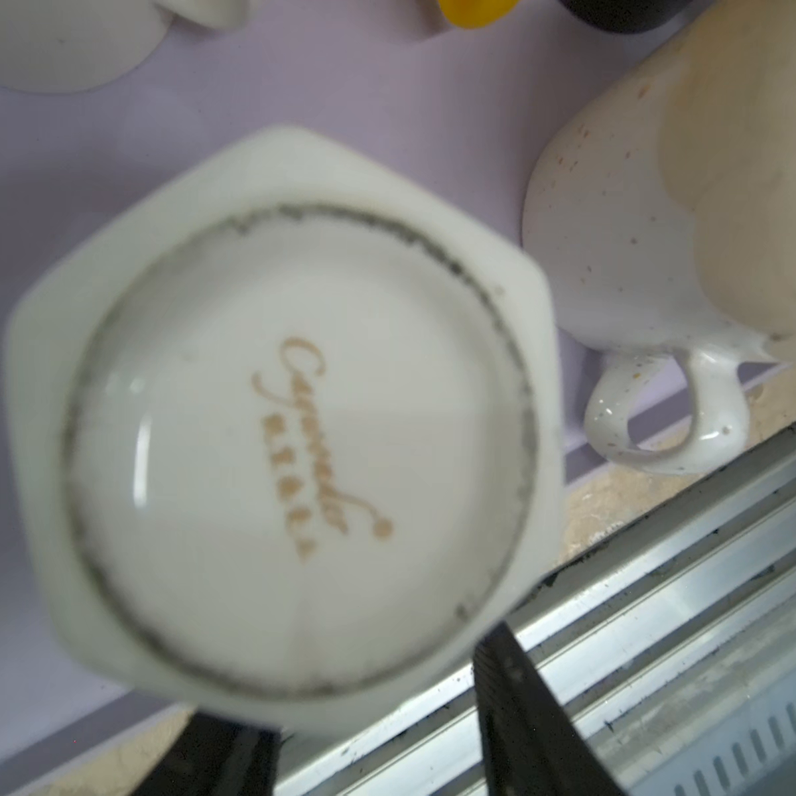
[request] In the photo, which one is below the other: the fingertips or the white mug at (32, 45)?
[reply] The fingertips.
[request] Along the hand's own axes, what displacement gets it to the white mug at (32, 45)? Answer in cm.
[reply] Left 9.4 cm, then up 11.1 cm, then forward 8.7 cm.
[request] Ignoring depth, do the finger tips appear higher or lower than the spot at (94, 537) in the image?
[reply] Lower.
